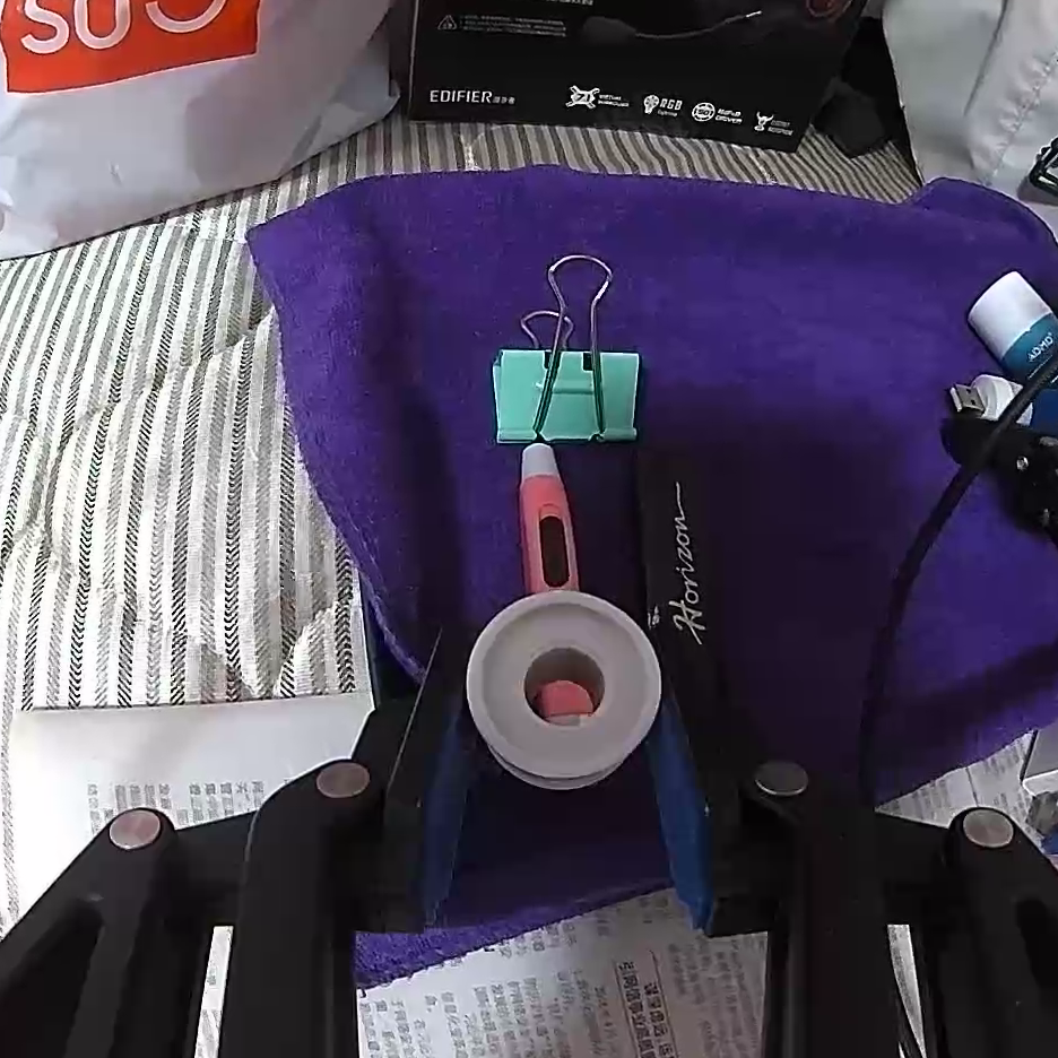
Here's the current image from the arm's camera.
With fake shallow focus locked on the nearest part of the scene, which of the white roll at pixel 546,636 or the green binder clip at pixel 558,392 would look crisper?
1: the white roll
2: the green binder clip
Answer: 1
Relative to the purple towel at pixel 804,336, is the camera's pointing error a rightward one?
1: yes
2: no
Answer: 2
